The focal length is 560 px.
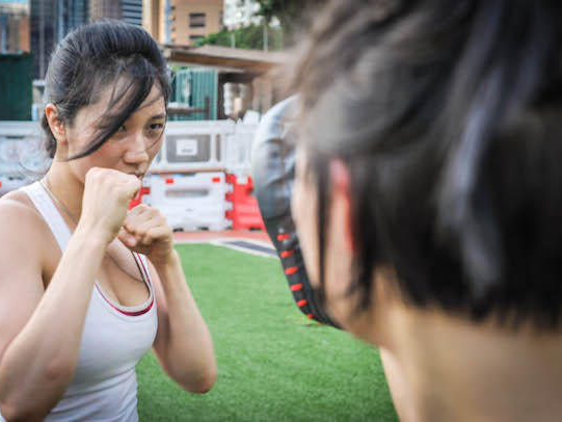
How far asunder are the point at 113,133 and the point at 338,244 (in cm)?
118

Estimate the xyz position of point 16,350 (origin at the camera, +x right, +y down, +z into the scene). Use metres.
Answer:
(-0.58, 0.31, 1.23)

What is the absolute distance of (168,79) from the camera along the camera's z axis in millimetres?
1925

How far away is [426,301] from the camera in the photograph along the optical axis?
62cm

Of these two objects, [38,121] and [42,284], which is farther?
[38,121]

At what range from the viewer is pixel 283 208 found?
2.75ft

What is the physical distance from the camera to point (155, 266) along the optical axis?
5.89 feet

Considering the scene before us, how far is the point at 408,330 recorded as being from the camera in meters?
0.66

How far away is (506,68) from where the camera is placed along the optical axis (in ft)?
1.83

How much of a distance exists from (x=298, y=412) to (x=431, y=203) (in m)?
3.28

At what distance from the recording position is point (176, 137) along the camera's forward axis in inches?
472

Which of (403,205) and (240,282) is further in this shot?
(240,282)

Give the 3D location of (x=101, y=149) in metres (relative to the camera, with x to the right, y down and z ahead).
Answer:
(-0.53, -0.18, 1.66)

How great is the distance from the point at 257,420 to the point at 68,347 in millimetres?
2458

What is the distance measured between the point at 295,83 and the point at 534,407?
0.46 m

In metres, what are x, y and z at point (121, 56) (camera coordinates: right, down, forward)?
(-0.49, -0.48, 1.73)

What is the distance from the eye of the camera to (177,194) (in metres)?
11.2

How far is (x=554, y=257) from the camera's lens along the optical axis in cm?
57

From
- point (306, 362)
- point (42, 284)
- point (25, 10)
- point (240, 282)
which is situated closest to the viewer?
point (42, 284)

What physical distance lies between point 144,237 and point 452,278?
1.19 metres

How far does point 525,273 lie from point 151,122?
1.41 meters

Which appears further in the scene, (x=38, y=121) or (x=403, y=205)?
(x=38, y=121)

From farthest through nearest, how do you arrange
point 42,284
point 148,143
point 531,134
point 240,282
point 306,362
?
1. point 240,282
2. point 306,362
3. point 148,143
4. point 42,284
5. point 531,134
